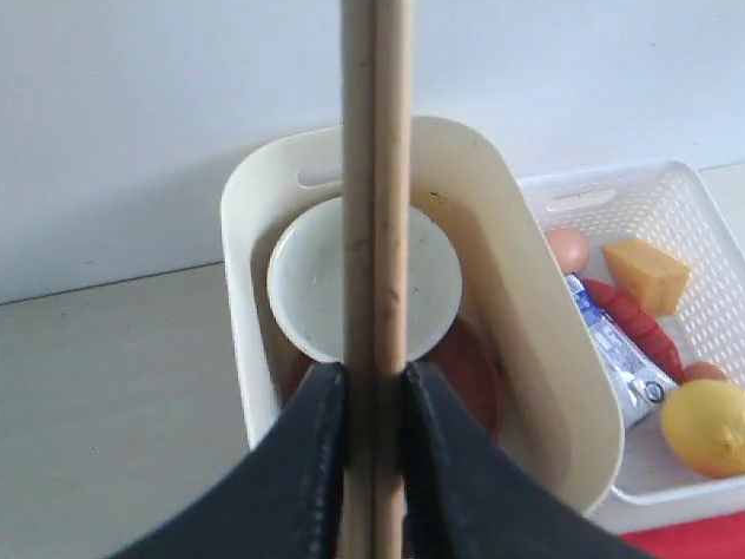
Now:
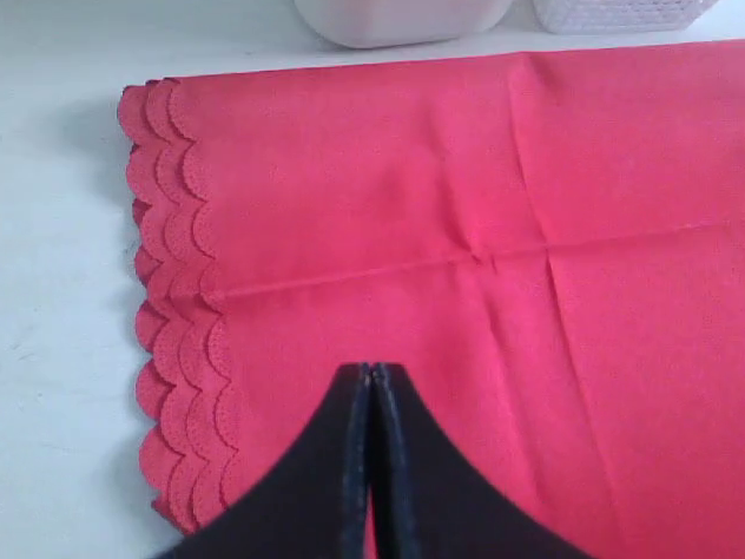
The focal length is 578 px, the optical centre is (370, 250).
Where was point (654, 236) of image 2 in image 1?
out of view
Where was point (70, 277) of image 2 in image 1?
out of view
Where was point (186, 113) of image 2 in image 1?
out of view
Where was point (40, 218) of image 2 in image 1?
out of view
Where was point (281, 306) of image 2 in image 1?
out of view
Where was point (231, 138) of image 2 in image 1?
out of view
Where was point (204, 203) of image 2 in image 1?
out of view
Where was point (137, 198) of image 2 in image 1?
out of view
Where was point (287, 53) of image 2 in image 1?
out of view
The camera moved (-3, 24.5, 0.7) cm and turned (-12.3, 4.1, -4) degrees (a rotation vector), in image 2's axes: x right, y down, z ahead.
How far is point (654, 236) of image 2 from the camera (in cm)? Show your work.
Match in image 1: out of view, so can't triangulate
Depth by eye ≈ 38.2 cm
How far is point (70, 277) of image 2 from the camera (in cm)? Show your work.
Match in image 1: out of view, so can't triangulate
Depth by eye ≈ 33.5 cm
